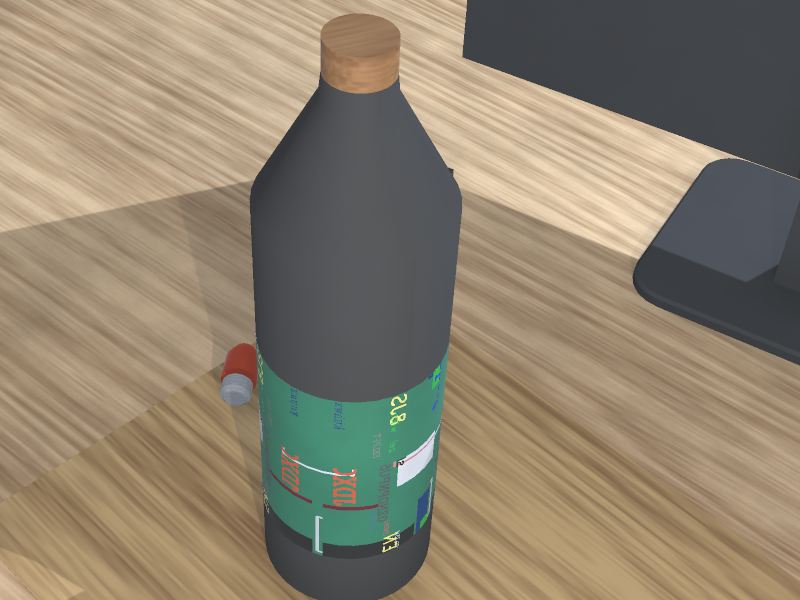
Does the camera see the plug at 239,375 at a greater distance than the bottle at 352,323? Yes
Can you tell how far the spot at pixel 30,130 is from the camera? 952 millimetres
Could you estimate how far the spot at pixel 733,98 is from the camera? 820 millimetres
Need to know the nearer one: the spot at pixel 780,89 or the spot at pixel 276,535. The spot at pixel 276,535
